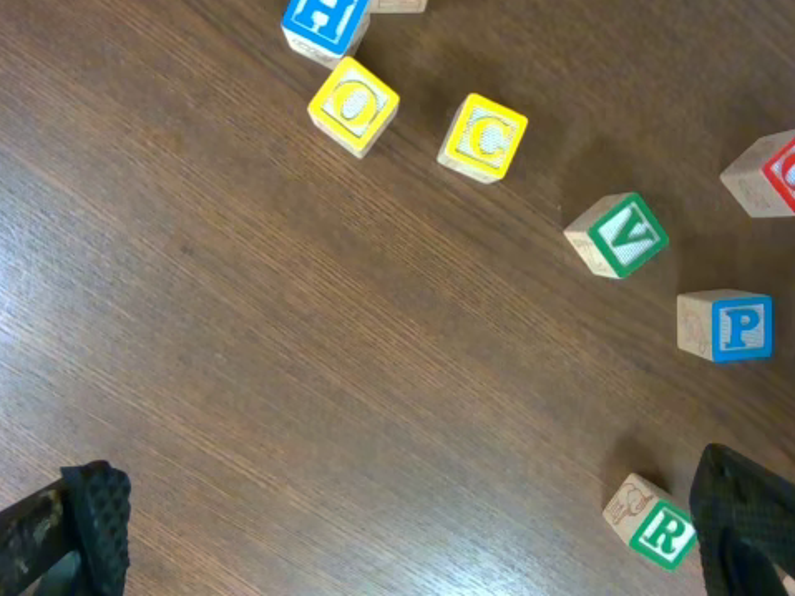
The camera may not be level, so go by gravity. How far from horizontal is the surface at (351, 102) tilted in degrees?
0

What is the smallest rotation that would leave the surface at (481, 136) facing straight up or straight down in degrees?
2

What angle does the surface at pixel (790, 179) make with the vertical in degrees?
89

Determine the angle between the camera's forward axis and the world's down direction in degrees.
7

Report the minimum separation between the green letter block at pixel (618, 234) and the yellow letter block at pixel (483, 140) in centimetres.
4.3

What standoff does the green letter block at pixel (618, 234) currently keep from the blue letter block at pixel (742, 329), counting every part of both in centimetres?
3.9

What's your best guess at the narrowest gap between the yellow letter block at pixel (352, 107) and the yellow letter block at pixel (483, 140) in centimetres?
2.5

